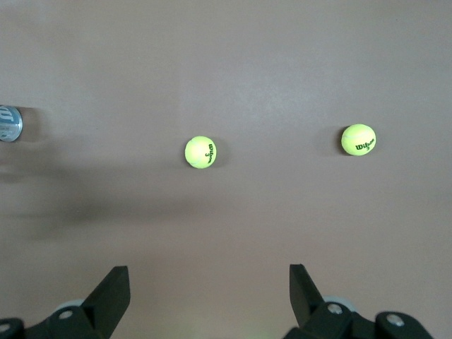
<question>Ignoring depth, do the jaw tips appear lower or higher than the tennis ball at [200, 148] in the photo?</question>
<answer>Lower</answer>
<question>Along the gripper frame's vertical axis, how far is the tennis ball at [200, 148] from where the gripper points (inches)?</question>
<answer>2.3 inches up</answer>
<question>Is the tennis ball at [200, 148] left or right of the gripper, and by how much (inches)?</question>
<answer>1.6 inches left</answer>
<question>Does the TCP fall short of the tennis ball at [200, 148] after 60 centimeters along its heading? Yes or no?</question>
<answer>No</answer>
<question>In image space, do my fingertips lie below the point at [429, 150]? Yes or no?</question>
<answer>Yes</answer>
